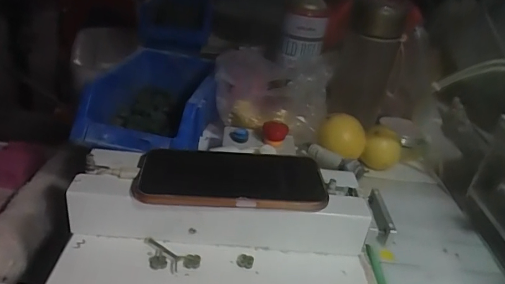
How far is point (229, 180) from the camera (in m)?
0.370
